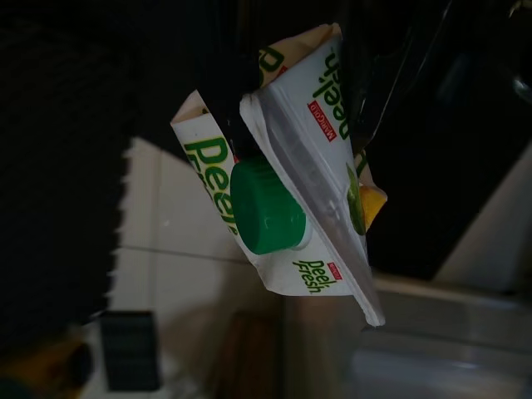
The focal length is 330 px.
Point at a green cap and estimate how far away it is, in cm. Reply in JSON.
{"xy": [264, 207], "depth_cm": 7.7}
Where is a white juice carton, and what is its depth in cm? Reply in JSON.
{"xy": [291, 158], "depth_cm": 6.8}
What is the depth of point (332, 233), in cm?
7.3
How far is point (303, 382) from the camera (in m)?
0.352
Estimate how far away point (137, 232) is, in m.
0.737
